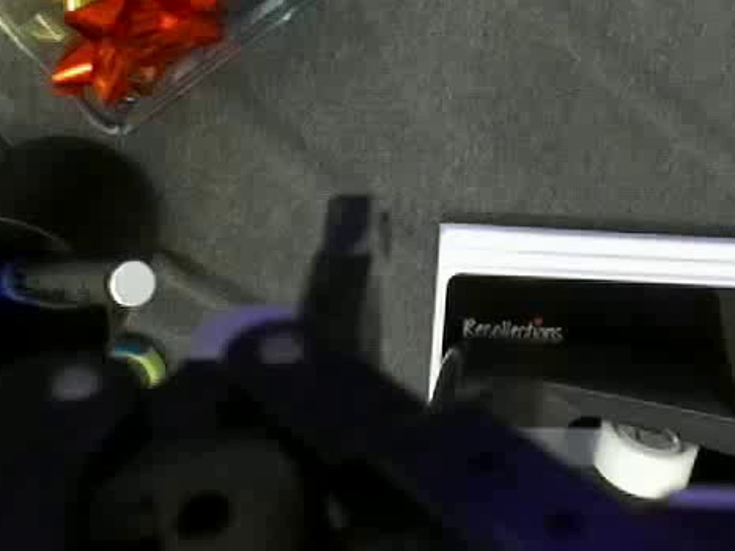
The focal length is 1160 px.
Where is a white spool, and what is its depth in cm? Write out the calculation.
Pixel: (642, 460)
Edge pixels: (596, 453), (692, 471)
Span in the image = √((692 − 596)² + (471 − 453)²) = 98 px
Real span ≈ 4.2 cm
Distance = focal length × real span ÷ span in the image = 1160 × 4.2 ÷ 98 = 49.7 cm
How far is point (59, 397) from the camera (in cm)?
10.4
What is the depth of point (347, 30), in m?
0.50
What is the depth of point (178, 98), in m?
0.51
